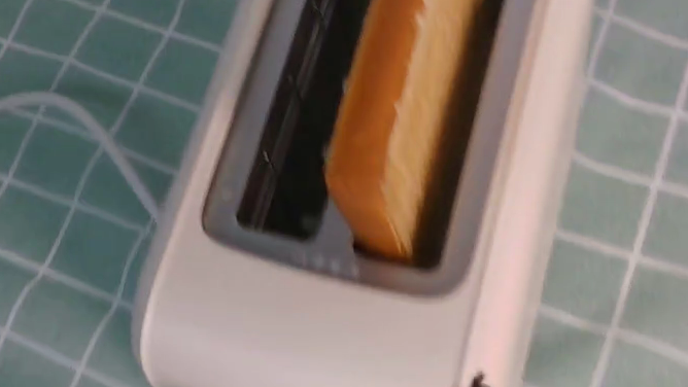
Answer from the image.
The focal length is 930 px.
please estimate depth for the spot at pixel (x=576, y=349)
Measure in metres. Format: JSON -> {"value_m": 0.461}
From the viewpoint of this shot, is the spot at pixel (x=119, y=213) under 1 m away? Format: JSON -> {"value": true}
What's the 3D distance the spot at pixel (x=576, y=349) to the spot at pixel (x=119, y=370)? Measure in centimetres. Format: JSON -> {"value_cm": 22.9}
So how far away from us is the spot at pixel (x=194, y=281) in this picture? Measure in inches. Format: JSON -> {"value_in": 12.7}
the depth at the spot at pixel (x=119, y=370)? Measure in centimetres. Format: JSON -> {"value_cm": 47.9}
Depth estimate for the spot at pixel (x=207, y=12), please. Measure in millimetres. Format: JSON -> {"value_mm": 566}
